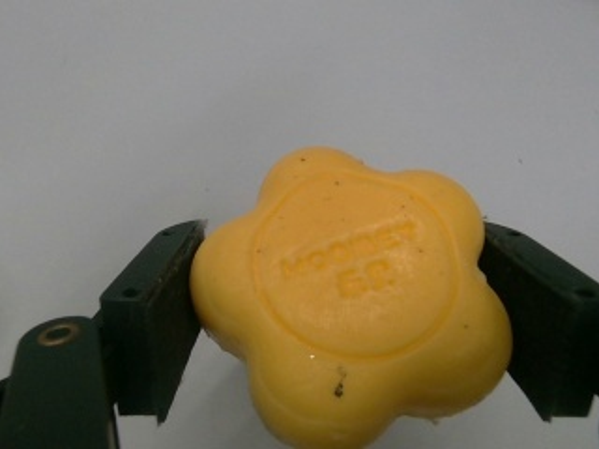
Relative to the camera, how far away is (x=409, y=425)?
13.0 centimetres

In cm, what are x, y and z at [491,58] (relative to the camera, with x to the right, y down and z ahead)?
(9.2, -7.9, 19.5)

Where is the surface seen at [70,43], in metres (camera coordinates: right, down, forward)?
(-0.120, -0.095, 0.210)

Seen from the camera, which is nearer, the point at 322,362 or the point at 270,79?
the point at 322,362

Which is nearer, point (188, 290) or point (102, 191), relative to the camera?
point (188, 290)

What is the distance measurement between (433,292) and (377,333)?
0.040 feet

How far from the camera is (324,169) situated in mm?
84

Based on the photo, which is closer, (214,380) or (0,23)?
(214,380)

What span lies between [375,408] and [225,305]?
30mm

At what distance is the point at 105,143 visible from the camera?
0.595 ft

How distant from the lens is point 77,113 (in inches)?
7.46

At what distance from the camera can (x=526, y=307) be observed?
0.249ft

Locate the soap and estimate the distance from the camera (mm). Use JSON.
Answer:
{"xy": [354, 296], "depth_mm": 69}

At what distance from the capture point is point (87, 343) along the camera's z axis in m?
0.06

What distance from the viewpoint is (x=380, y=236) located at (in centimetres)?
7.3

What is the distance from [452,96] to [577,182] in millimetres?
63

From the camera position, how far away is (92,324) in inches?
2.63

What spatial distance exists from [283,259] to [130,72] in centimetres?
17.1
